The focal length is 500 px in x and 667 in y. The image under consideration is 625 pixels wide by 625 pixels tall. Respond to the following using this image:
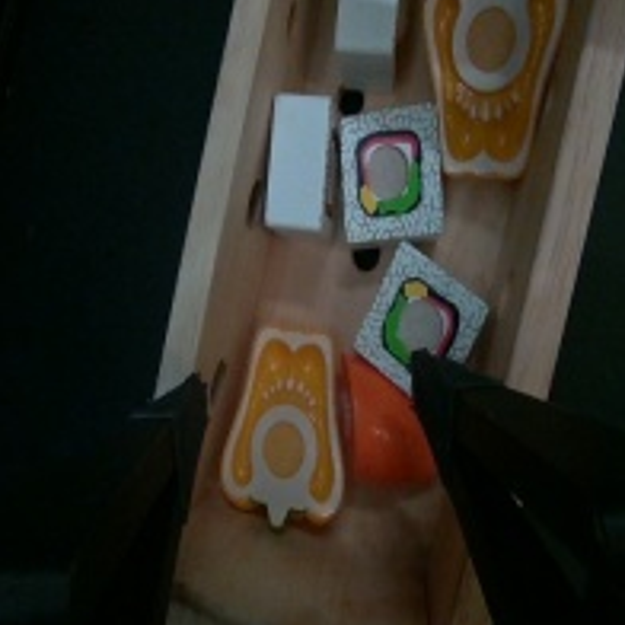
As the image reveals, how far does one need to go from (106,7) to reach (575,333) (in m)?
0.221

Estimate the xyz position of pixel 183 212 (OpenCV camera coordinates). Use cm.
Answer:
(-5.6, -3.3, 21.7)

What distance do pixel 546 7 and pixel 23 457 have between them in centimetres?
25.5

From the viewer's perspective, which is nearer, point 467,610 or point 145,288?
point 467,610

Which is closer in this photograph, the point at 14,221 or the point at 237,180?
the point at 237,180

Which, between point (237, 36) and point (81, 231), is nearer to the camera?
point (237, 36)

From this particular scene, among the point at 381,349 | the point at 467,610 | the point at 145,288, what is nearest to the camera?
the point at 467,610

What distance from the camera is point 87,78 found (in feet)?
0.730

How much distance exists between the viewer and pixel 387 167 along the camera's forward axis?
169mm

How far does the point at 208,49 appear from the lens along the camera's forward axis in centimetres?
21.3

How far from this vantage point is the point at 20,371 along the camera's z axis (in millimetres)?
231

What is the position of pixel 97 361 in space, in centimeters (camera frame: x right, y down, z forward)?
(-9.7, 1.7, 22.4)

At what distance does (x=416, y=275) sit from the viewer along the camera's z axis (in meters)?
0.169

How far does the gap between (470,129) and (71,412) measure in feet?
0.628

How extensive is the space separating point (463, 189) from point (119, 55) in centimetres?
15.5

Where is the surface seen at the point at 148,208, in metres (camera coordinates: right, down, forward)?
(-0.073, -0.034, 0.219)

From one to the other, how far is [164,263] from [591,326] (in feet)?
0.565

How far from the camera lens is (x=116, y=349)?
0.222 meters

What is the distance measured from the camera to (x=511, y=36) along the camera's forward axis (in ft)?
0.541

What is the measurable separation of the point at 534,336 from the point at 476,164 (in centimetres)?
6.0

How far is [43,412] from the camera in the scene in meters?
0.229

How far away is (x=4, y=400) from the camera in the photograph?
0.233 metres

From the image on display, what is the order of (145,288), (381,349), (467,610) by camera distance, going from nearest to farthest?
1. (467,610)
2. (381,349)
3. (145,288)
